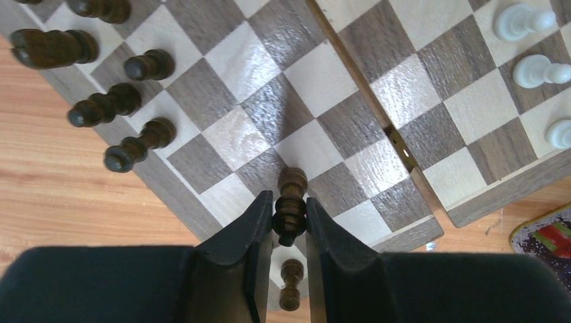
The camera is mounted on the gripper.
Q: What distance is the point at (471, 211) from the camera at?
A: About 17.9cm.
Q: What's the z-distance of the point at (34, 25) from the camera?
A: About 15.2cm.
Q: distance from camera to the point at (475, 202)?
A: About 17.7cm.
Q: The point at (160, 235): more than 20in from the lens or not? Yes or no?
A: No.
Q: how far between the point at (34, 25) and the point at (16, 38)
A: About 4.5cm.
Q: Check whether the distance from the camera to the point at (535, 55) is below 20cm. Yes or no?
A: Yes.
